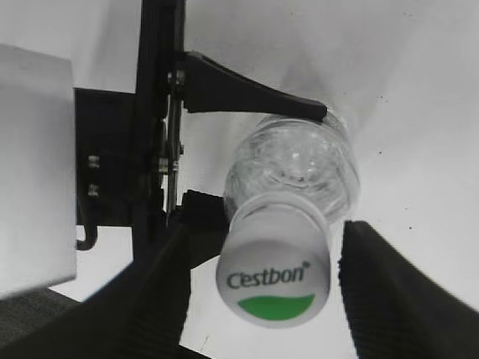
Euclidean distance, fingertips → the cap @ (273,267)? around 14 millimeters
